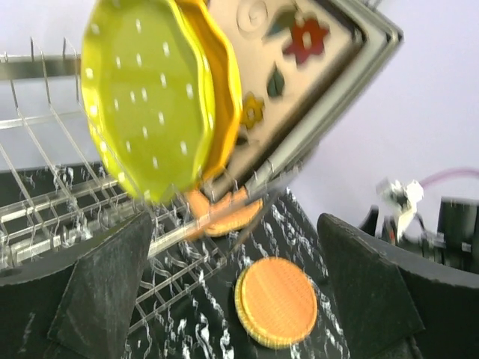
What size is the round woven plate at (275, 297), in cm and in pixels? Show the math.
Real size ≈ 17.8 cm
Edge pixels: (256, 263), (295, 342)
Apparent size = √((295 − 256)² + (342 − 263)²) = 88 px
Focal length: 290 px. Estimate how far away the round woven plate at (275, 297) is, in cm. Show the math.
Depth = focal length × real size ÷ apparent size = 290 × 17.8 ÷ 88 = 58.7 cm
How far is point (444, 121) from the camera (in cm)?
58.3
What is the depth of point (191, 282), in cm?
60.7
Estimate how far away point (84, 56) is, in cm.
30.3
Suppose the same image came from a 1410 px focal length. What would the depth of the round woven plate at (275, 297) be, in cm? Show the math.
Depth = focal length × real size ÷ apparent size = 1410 × 17.8 ÷ 88 = 285.2 cm
